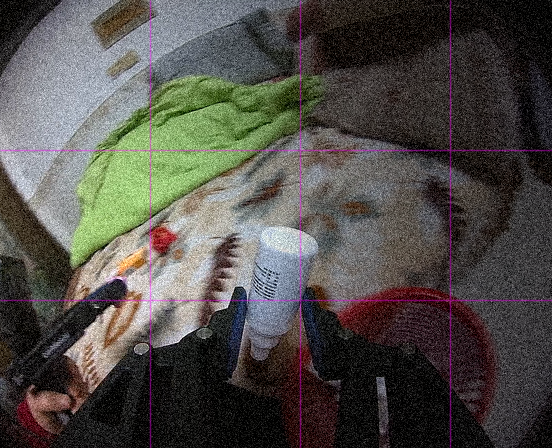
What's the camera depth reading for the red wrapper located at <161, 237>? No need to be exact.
17 inches
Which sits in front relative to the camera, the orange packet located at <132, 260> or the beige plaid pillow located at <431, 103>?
the beige plaid pillow
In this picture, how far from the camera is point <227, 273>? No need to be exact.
12 inches
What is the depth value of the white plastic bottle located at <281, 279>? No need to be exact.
4 inches
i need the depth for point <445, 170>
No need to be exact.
10 inches
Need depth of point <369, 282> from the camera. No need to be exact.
9 inches
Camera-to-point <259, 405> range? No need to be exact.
7 inches
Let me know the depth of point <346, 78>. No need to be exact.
20 inches
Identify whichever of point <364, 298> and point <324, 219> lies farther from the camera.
point <324, 219>
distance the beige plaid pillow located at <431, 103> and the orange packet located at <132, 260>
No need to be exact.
29 inches
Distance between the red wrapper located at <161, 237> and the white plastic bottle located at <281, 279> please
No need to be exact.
16 inches
